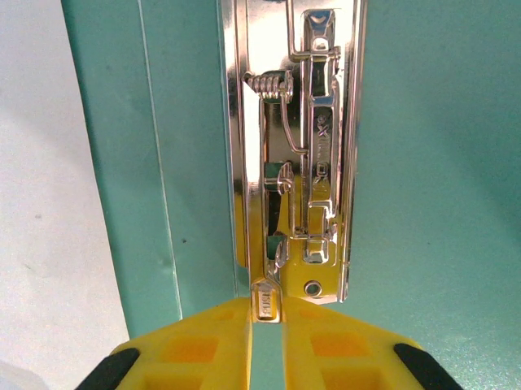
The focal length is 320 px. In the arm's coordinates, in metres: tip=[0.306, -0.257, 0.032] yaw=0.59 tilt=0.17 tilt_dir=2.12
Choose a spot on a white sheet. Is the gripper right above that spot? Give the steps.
White sheet: at (40, 204)
Spot straight below the gripper: (266, 313)
Gap right in the image ≈ -0.070 m
Gap up in the image ≈ 0.031 m
Image right, in the arm's axes = (cos(yaw), sin(yaw)) = (cos(0.59), sin(0.59)) = (0.831, 0.556)
Image up, in the arm's axes = (-sin(yaw), cos(yaw)) = (-0.556, 0.831)
Move = gap right × image right + gap up × image up = -0.070 × (0.831, 0.556) + 0.031 × (-0.556, 0.831) = (-0.075, -0.013) m
Target = tip + move = (0.306, -0.257) + (-0.075, -0.013) = (0.231, -0.270) m
Distance to move = √((-0.075)² + (-0.013)²) = 0.076 m
Lined up (within 0.02 m)? 0.076 ≥ 0.02, so no
